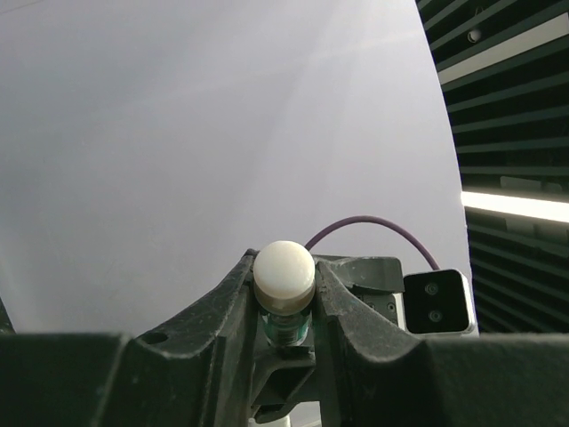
[request] Can you tell how far the green glue stick @ (284, 271) is from the camera?
[reply] 10.9 cm
[request] distance from camera to the surface at (561, 291)?
[reply] 232.0 cm
[request] How far away from the viewer does the surface at (496, 123) sit?
[reply] 235.8 cm
[request] The surface at (364, 339) further away than the surface at (308, 170)? True or false?
[reply] false
[request] Checking: how far is the surface at (125, 64) from my camera right now?
[reply] 74.7 cm
